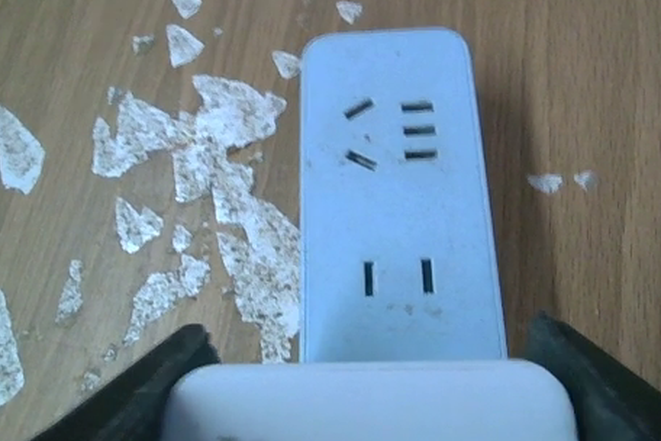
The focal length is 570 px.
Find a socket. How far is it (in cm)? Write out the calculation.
Pixel: (397, 266)
Edges: (301, 196), (488, 194)
Size in the image = √((488 − 301)² + (196 − 194)²) = 187 px
Real size ≈ 4.4 cm
Depth = focal length × real size / size in the image = 570 × 4.4 / 187 = 13.4 cm
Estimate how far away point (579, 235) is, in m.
0.151
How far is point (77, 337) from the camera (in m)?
0.158
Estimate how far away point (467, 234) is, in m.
0.127
